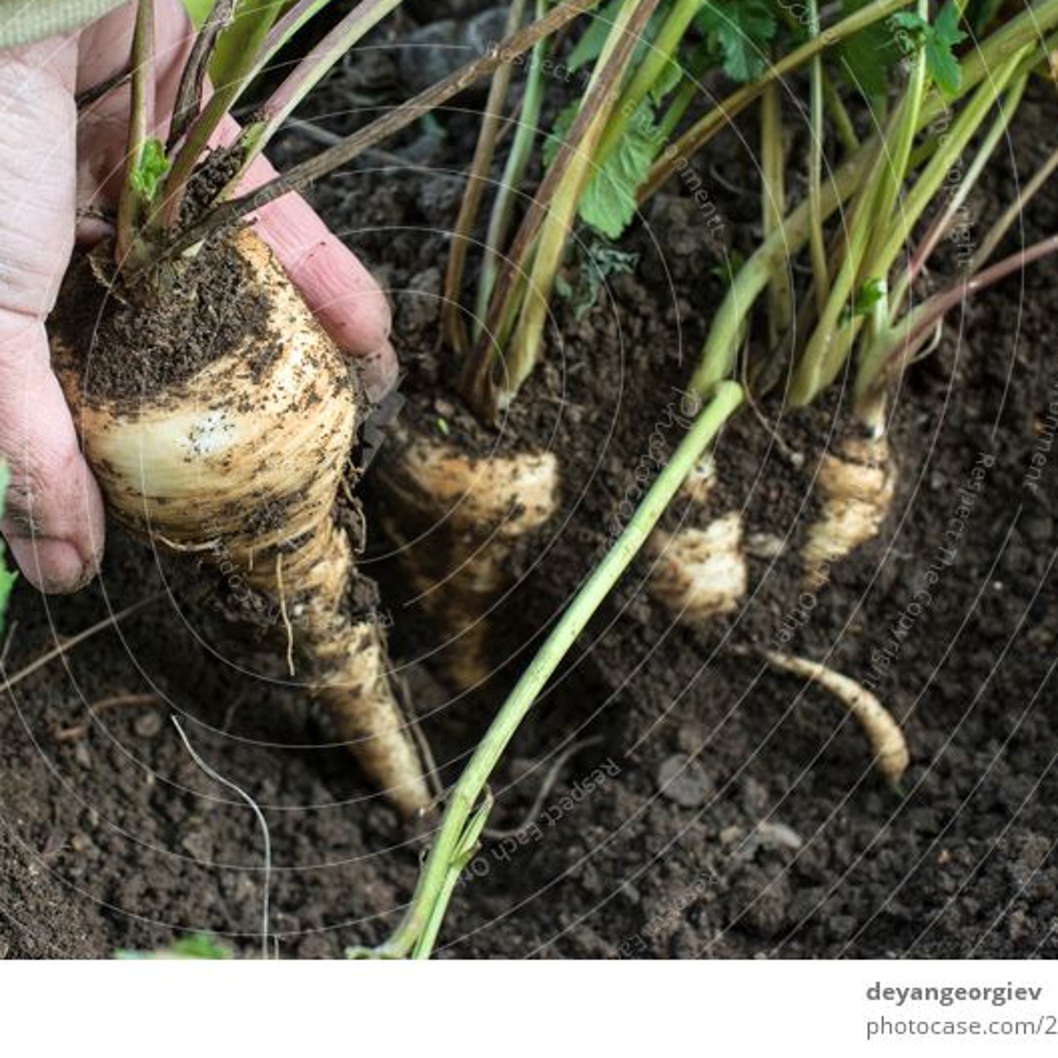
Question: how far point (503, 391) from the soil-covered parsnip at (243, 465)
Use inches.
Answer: 4.5 inches

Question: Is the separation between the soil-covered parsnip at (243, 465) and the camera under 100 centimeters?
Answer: yep

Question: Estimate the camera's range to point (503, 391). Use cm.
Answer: 69.7 centimeters

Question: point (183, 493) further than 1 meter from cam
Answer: nope

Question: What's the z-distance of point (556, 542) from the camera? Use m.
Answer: 0.709 meters

